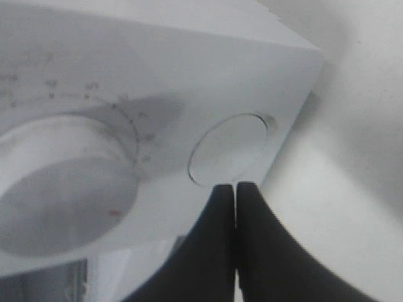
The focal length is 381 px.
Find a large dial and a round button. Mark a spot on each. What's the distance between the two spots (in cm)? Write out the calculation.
Large dial: pixel (58, 179), depth ~ 9.0 cm
Round button: pixel (228, 149), depth ~ 14.1 cm
Offset across the image ~ 4.0 cm
Depth offset = 14.1 - 9.0 = 5.1 cm
Straight-line distance = sqrt(offset across the image**2 + depth offset**2) = sqrt(4.0**2 + 5.1**2) = 6.5 cm
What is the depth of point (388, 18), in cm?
14.5
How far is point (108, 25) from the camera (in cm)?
9.1
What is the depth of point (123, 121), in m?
0.11
